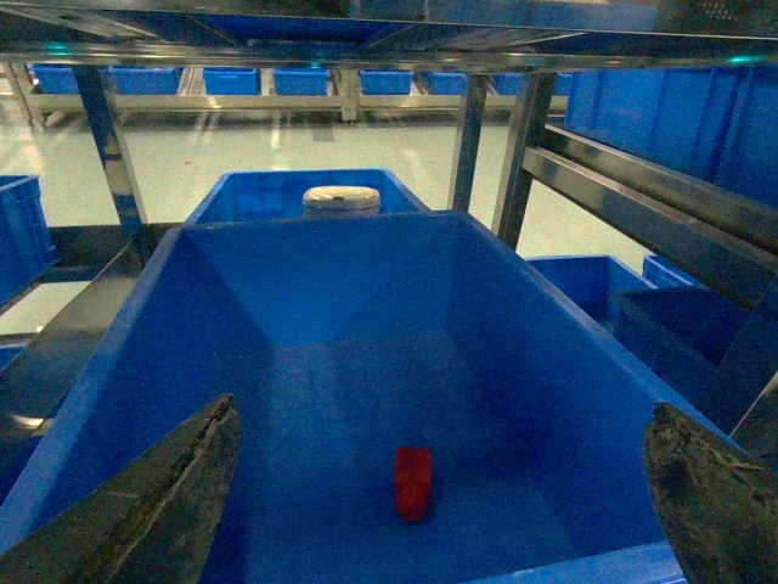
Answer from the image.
**wondering how long the red block is**
Roughly 2.4 inches

**How wide does the red block measure?**
Roughly 1.2 inches

**Which has the larger depth value, the dark blue bin near (28, 256) or the deep blue bin near (360, 337)?**
The dark blue bin

**distance the deep blue bin near (360, 337) and the red block near (411, 461)**
Roughly 10.4 inches

**How far is the red block from where the picture was taken?**
Roughly 16.3 inches

